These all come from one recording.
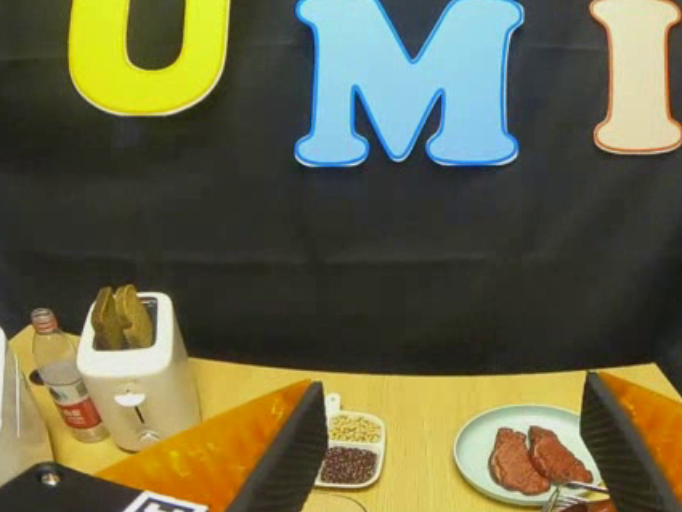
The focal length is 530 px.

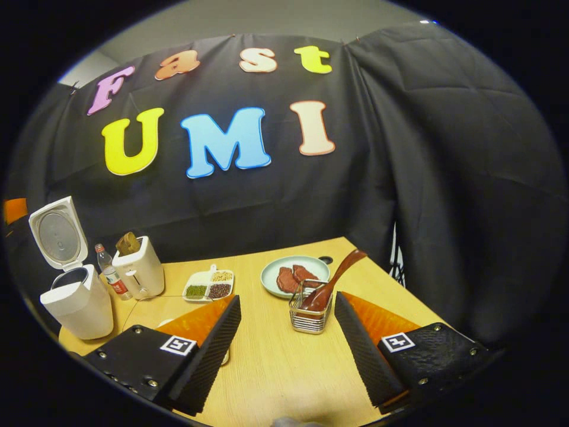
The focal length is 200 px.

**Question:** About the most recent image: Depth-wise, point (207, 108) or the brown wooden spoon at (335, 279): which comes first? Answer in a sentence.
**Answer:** The brown wooden spoon at (335, 279) is closer to the camera.

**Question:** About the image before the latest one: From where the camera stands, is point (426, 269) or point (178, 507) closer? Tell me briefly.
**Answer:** Point (178, 507), by the look of it.

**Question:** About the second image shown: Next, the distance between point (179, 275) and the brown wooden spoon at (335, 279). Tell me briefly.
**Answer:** About 542 mm.

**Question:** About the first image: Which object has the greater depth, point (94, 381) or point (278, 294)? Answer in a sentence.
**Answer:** Point (278, 294) is more distant.

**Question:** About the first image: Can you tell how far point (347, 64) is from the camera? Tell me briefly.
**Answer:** 732 mm or so.

